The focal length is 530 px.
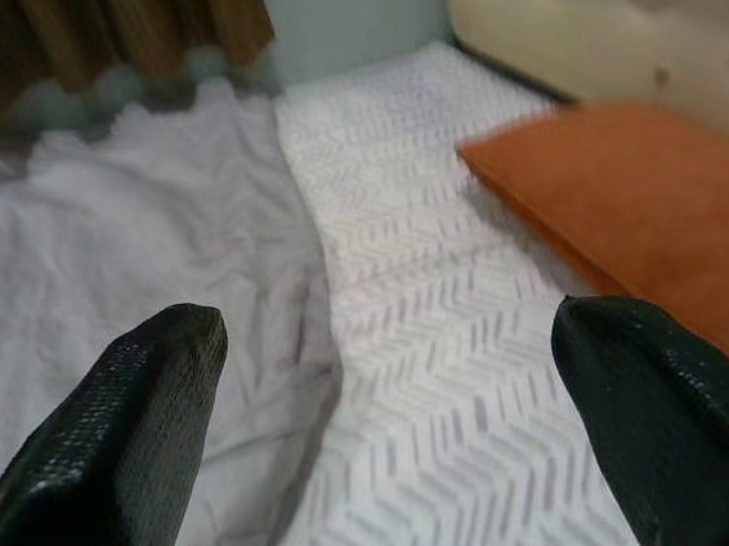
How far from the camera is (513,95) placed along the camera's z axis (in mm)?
832

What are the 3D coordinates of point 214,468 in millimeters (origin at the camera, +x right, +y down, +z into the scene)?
(-100, 130, 343)

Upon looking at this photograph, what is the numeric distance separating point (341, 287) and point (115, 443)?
19.44 inches

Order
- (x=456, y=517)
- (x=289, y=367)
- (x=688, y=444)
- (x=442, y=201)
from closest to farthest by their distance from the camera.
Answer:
(x=688, y=444), (x=456, y=517), (x=289, y=367), (x=442, y=201)

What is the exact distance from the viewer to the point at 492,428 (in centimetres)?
40.4

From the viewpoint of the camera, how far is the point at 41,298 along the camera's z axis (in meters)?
0.58

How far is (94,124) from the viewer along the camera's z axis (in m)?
0.89

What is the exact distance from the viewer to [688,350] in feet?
0.23

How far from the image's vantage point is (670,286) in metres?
0.38

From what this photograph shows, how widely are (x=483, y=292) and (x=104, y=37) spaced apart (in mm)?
703

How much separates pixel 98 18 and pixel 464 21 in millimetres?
600

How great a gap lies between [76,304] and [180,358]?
56.3cm

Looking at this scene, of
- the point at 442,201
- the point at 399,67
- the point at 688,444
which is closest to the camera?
the point at 688,444

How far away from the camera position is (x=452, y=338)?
477 millimetres

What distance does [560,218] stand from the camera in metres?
0.47

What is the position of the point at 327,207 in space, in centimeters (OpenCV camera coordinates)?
(-4.8, -8.3, 67.2)

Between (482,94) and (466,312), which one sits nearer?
(466,312)

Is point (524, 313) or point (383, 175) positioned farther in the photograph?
point (383, 175)

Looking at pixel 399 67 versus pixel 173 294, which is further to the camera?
pixel 399 67

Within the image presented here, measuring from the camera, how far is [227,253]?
1.882 ft

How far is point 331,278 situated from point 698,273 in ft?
1.11

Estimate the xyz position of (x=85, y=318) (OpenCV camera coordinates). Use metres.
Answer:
(-0.295, 0.049, 0.544)

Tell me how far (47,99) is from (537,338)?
867 millimetres
